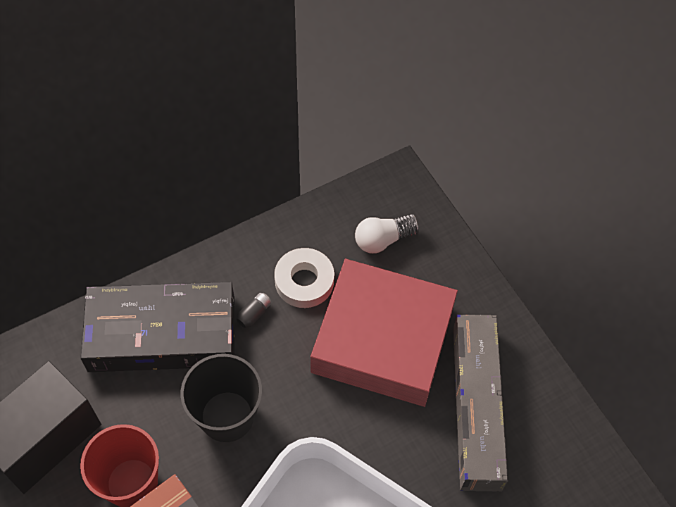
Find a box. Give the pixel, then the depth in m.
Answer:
(42,425), 1.007 m

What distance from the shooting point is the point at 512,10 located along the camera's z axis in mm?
2417

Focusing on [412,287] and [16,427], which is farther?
[412,287]

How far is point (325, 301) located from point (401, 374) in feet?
0.48

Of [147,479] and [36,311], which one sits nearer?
[147,479]

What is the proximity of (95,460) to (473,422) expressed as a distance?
39.5 cm

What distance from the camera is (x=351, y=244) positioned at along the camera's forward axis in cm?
120.5

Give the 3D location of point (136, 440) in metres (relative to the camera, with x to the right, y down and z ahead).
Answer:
(-0.208, 0.193, 1.028)

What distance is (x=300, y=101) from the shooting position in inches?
89.47

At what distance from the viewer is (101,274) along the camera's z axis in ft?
5.90

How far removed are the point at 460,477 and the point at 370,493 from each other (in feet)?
0.32

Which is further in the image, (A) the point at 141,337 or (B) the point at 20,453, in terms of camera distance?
(A) the point at 141,337

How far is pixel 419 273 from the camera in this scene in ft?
3.90

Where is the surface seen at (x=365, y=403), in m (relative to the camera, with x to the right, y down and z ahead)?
(0.031, 0.167, 1.106)

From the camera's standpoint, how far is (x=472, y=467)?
1.03 meters

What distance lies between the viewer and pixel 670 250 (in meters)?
2.10

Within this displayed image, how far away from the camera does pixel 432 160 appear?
2198 mm

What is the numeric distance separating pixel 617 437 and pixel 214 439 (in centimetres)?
44.0
